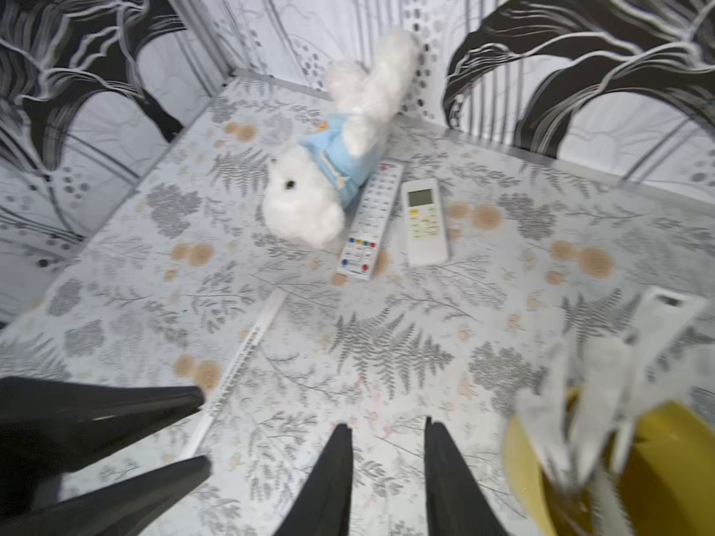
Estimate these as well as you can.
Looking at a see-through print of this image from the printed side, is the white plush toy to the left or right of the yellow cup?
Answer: Left.
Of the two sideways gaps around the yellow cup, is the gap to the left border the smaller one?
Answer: No.
